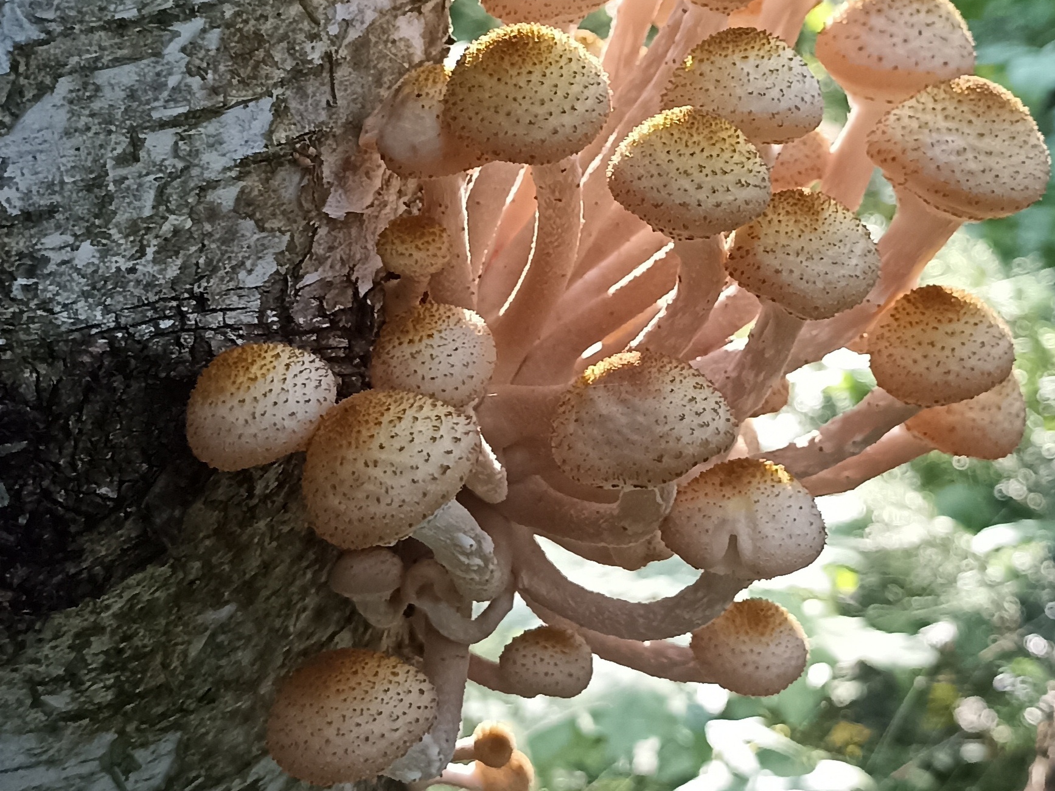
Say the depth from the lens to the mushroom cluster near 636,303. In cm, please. 33.4
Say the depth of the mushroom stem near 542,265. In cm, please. 32.1
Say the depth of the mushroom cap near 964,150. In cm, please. 31.4
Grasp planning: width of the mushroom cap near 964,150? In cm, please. 3.5
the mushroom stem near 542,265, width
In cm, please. 0.8
